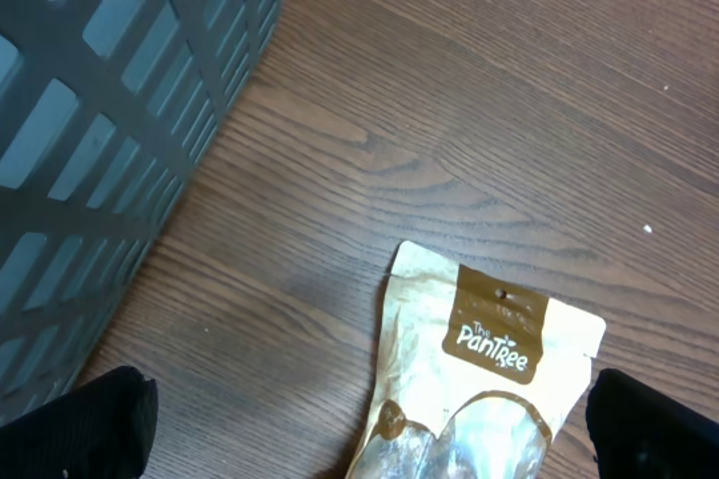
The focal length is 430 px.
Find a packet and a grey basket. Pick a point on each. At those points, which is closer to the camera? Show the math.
Packet: at (490, 346), depth ≈ 27.7 cm
Grey basket: at (84, 88), depth ≈ 11.2 cm
Depths: 11.2 < 27.7
Closer to the camera: grey basket
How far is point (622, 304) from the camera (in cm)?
31.3
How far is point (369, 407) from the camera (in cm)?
28.5
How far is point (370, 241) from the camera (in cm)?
29.4
